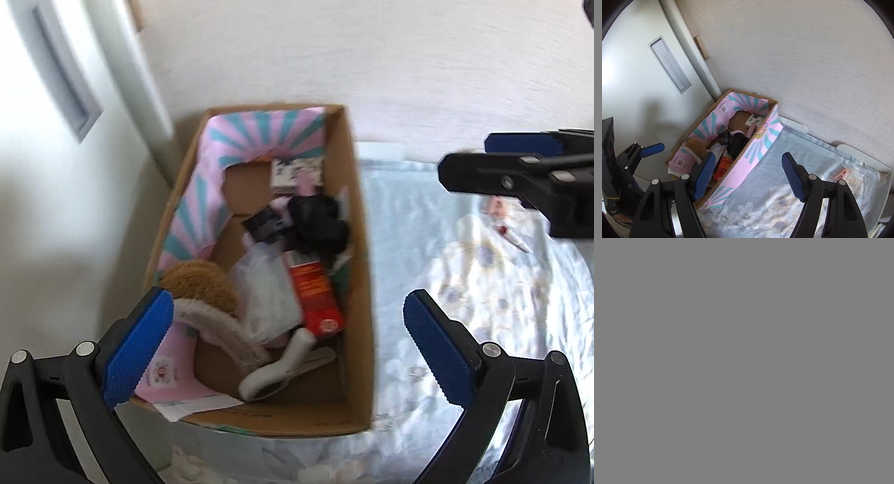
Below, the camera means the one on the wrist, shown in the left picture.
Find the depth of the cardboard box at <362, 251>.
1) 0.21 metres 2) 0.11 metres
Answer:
1)
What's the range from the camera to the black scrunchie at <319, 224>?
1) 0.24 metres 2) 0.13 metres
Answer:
1)
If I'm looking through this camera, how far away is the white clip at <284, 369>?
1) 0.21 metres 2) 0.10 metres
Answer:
1)
